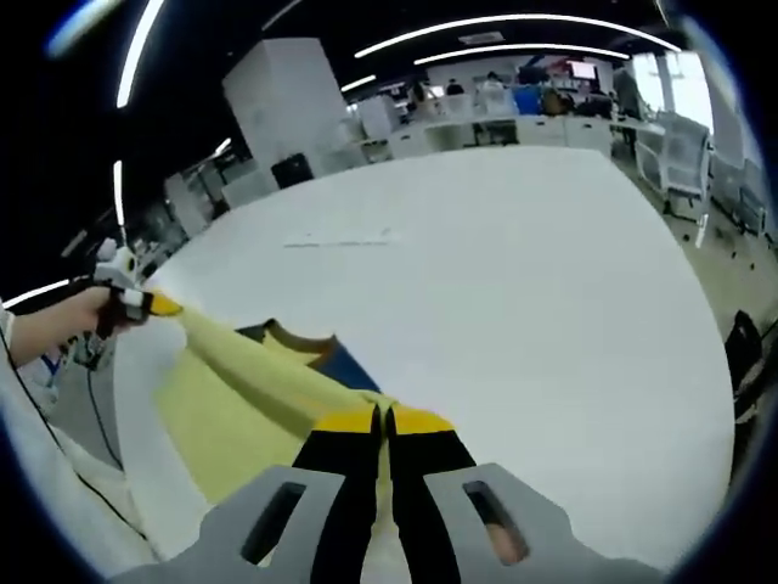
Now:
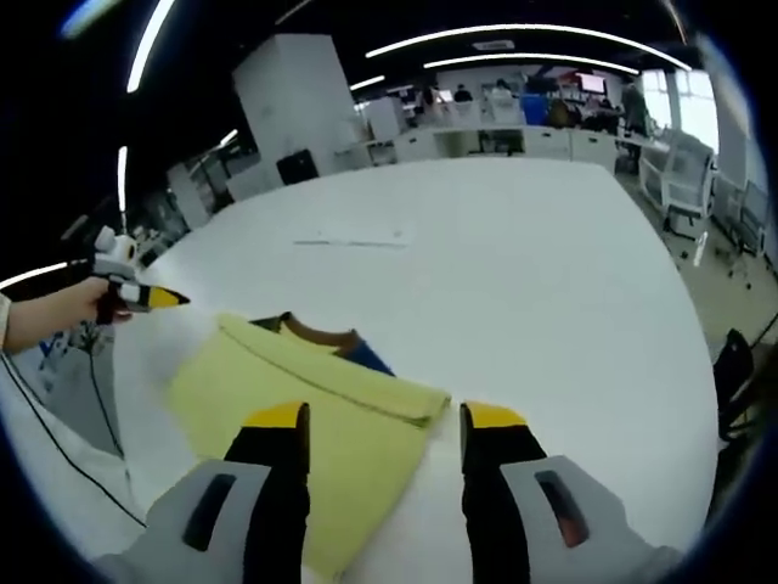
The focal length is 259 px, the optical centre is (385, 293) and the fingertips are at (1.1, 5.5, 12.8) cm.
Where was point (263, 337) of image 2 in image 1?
[244, 347]
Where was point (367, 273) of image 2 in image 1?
[353, 273]
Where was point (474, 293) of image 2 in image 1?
[463, 290]
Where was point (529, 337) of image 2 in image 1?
[522, 336]
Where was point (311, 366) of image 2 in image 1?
[279, 378]
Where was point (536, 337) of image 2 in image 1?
[530, 336]
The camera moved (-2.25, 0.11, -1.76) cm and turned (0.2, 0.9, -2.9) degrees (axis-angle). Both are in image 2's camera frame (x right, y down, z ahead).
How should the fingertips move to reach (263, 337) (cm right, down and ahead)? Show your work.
Same point in image 1: (244, 347)
Lens distortion: too large to triangulate
Estimated depth ≈ 30.5 cm
Right of the camera ≈ -15.8 cm
Down from the camera ≈ 5.7 cm
From the fingertips = (right, down, depth) - fingertips = (-15.8, 5.7, 30.5) - (1.1, 5.5, 12.8) = (-16.9, 0.2, 17.7) cm
Is that point where the fingertips would close? no
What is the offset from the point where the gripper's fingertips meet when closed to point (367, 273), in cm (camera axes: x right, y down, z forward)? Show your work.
Same point in image 1: (353, 273)
Lens distortion: small
With the camera's turn undone = (353, 273) rotated by (-0.2, -0.9, 2.9) degrees = (350, 272)
Parallax in x = 350 - 367 = -17 px
Pixels from centre = 350 - 385 = -35 px
Depth = (focal length · move right - pixels from centre · move ahead) / parallax = (259 · (-2.25) - (-35) · (-1.76)) / (-17) = (-582.75 - 61.6) / (-17) = -644.35 / (-17) = 37.9 cm
Right of the camera = (x - centre x) · depth / focal length = (367 - 385) · 37.9 / 259 = -2.6 cm
Down from the camera = (y - centre y) · depth / focal length = (273 - 293) · 37.9 / 259 = -2.9 cm
From the fingertips = (right, down, depth) - fingertips = (-2.6, -2.9, 37.9) - (1.1, 5.5, 12.8) = (-3.7, -8.4, 25.1) cm
Is that point where the fingertips would close? no
